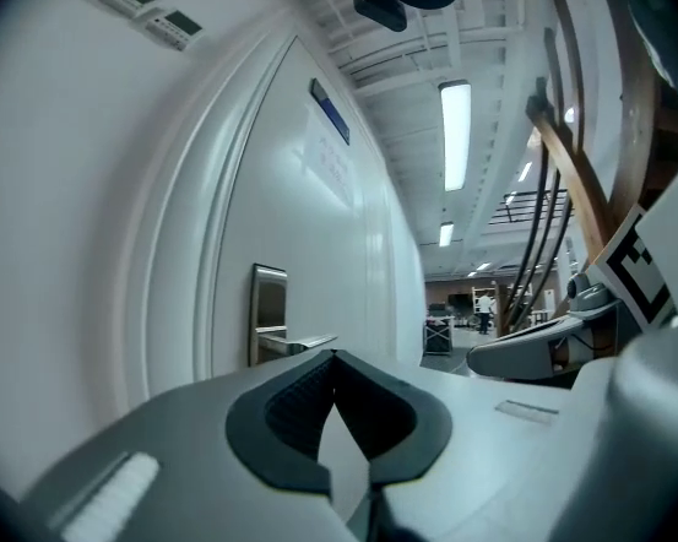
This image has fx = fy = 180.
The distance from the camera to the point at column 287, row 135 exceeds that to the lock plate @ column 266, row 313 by 67 millimeters.
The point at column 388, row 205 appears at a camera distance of 1131 millimeters.
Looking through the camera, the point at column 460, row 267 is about 3929 millimeters away.
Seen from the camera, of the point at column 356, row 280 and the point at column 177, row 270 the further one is the point at column 356, row 280.
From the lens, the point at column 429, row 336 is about 3223 millimeters away.
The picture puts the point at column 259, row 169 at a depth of 285 millimeters.
